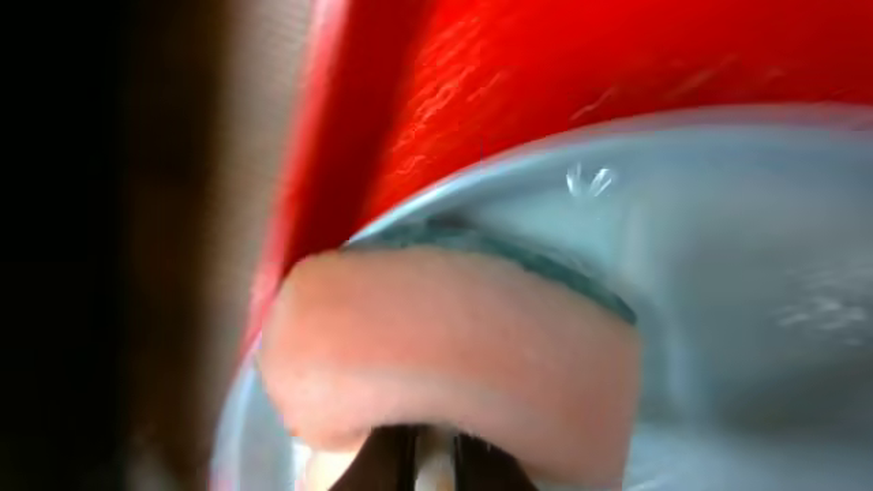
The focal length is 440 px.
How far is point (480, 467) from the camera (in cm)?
6.4
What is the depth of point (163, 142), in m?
0.10
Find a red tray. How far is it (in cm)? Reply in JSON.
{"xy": [446, 79], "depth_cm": 8.1}
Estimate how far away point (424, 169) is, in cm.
8.7
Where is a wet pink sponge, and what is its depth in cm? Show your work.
Location: (423, 334)
Edge pixels: (264, 332), (639, 383)
Size in the image = √((639 - 264)² + (383 - 332)²) = 378 px
True size ≈ 7.0 cm
Distance from the camera = focal length × true size / size in the image = 440 × 7.0 / 378 = 8.1 cm
